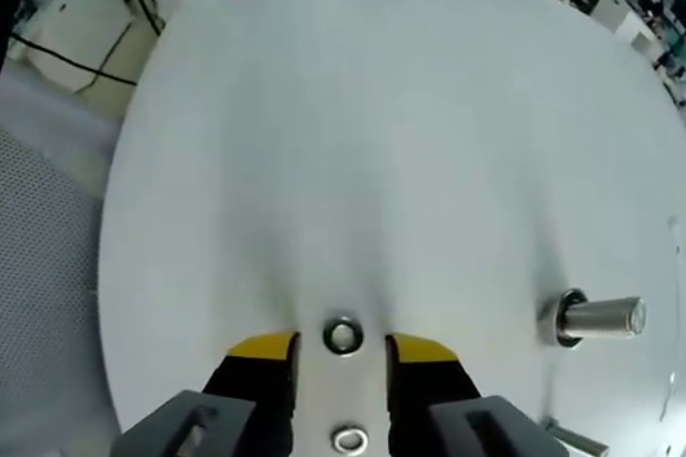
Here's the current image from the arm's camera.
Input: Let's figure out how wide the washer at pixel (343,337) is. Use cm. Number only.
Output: 1.8
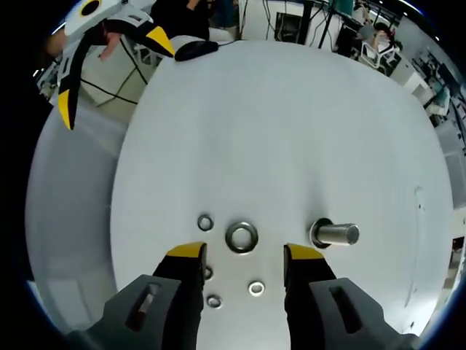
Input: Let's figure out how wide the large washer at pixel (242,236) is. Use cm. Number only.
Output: 3.5
